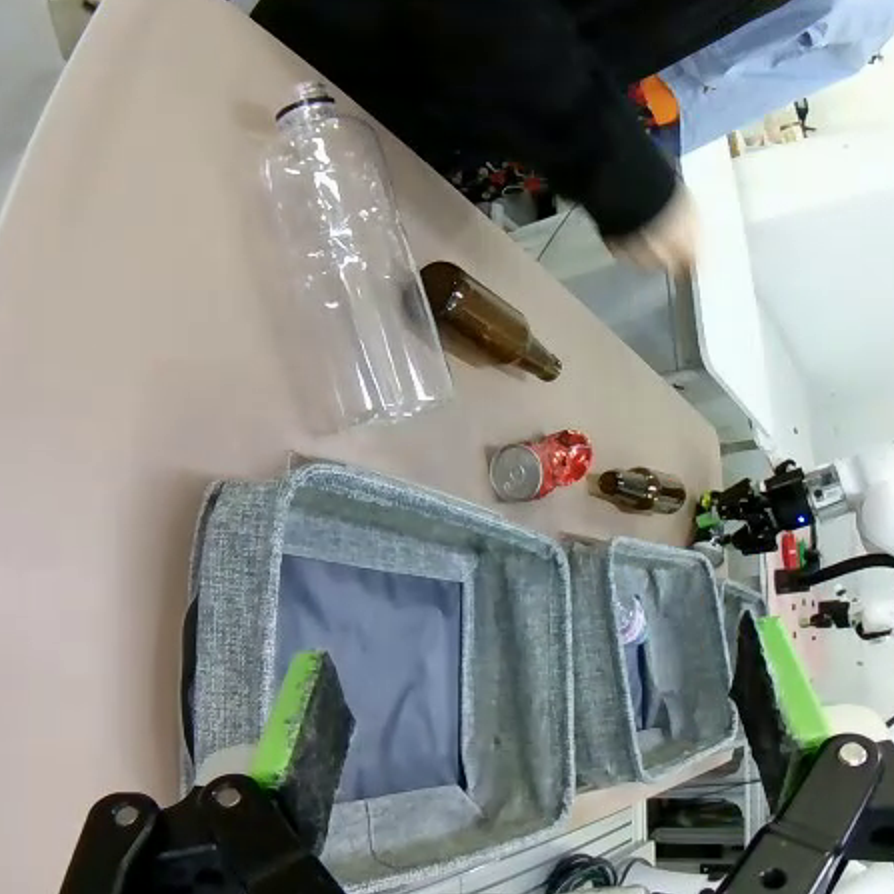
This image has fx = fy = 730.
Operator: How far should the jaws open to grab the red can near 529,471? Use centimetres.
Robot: about 4.5 cm
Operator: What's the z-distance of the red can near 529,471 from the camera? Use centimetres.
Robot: about 61.3 cm
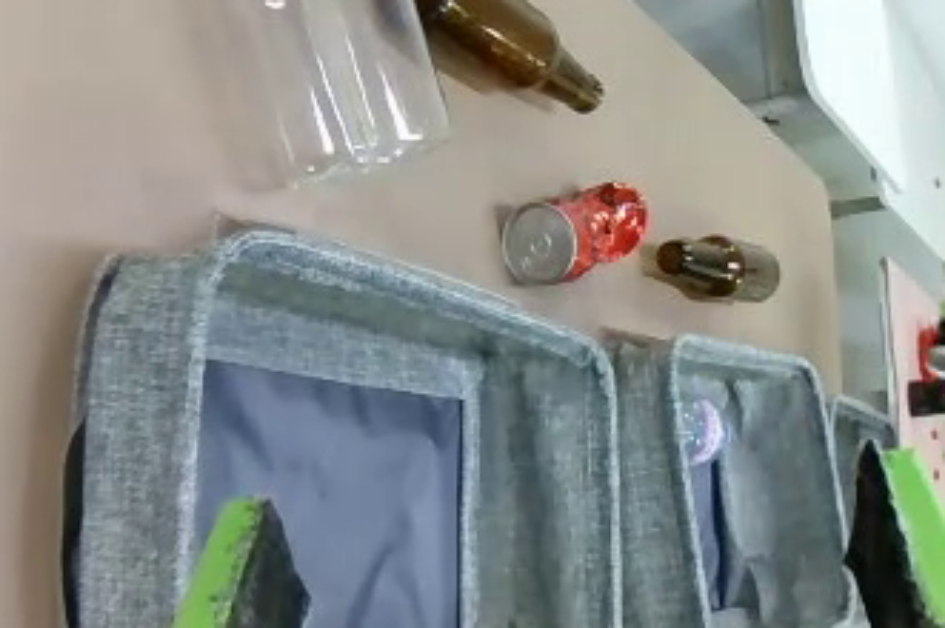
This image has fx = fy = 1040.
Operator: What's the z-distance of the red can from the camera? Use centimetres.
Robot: about 61.2 cm
